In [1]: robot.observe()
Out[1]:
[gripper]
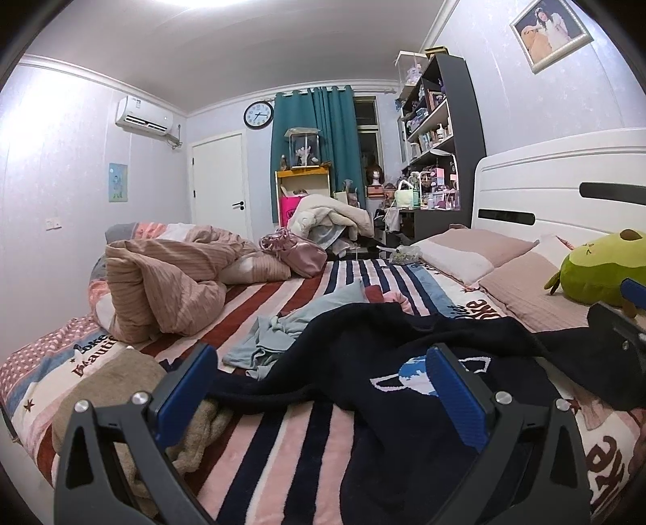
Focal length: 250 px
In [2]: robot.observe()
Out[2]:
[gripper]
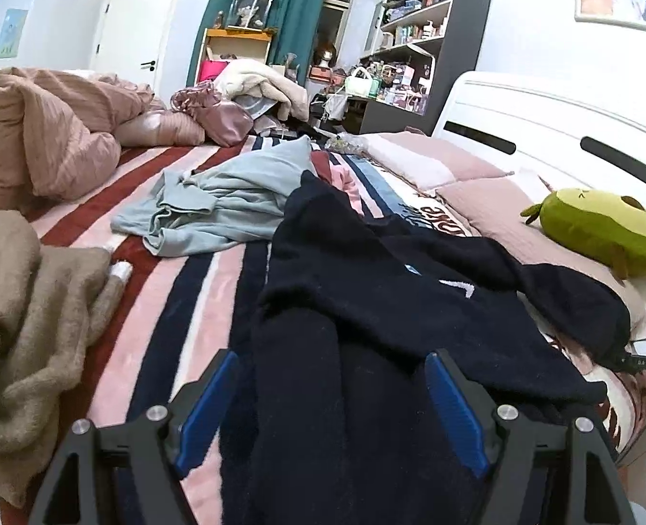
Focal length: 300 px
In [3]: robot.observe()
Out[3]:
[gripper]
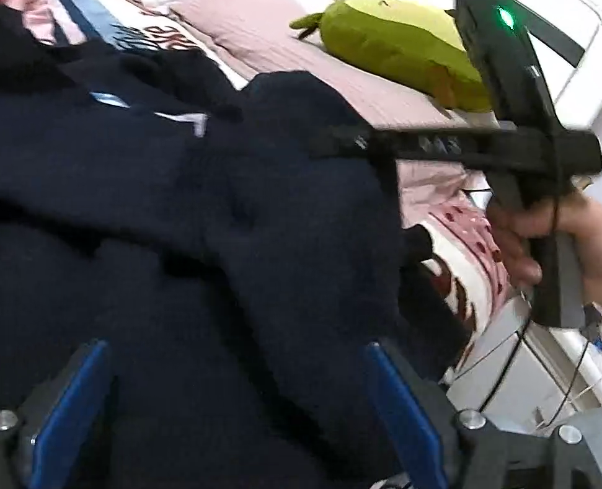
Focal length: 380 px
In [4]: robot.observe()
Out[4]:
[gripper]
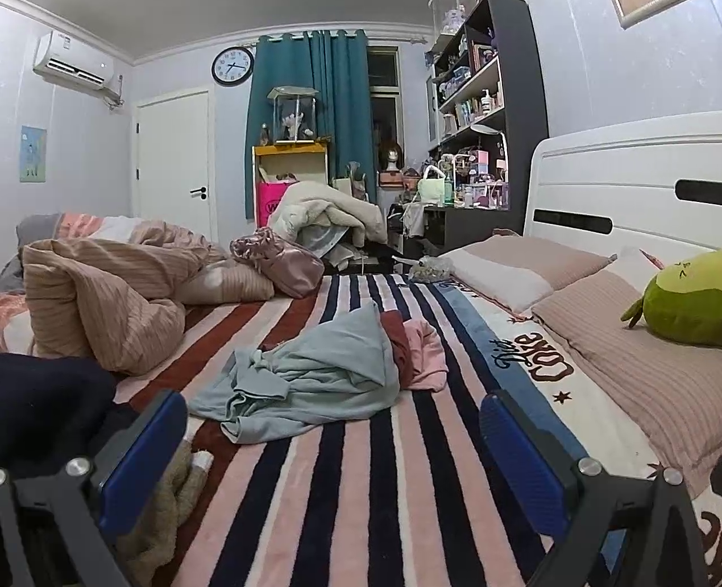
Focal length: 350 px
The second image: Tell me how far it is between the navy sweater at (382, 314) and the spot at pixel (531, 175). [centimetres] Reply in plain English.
Around 93.3 centimeters.
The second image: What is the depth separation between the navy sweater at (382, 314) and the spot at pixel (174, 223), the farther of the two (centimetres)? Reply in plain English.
Roughly 10.5 centimeters farther from the camera.
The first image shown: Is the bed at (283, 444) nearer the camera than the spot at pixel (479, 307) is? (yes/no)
Yes.
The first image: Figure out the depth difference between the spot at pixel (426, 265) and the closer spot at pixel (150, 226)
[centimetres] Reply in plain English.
21.8 centimeters.
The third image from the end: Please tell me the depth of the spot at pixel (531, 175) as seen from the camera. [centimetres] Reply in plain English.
Approximately 81.3 centimeters.
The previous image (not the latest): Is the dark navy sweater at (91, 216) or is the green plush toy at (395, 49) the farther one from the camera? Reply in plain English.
I think the green plush toy.
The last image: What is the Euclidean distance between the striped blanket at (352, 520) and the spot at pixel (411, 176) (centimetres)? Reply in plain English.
Looks like 291.6 centimeters.
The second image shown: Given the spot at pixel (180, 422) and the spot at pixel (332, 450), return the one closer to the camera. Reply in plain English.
It looks like the spot at pixel (180, 422) is nearer.
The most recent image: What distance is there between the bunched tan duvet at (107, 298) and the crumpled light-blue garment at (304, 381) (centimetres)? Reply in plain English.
I'd say 36.9 centimeters.
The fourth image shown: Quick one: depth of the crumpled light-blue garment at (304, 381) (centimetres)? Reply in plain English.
Its depth is about 51.6 centimeters.
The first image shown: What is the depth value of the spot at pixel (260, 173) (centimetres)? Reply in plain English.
That's 297.6 centimeters.
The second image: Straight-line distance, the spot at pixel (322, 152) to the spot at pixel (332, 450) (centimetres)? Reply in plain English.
About 50.8 centimeters apart.
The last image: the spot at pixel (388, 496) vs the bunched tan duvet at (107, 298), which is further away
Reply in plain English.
The bunched tan duvet at (107, 298) is the farther one.
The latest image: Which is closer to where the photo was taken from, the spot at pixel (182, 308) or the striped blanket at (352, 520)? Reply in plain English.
the striped blanket at (352, 520)
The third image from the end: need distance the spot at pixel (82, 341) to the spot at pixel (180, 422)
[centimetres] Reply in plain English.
approx 18.2 centimeters
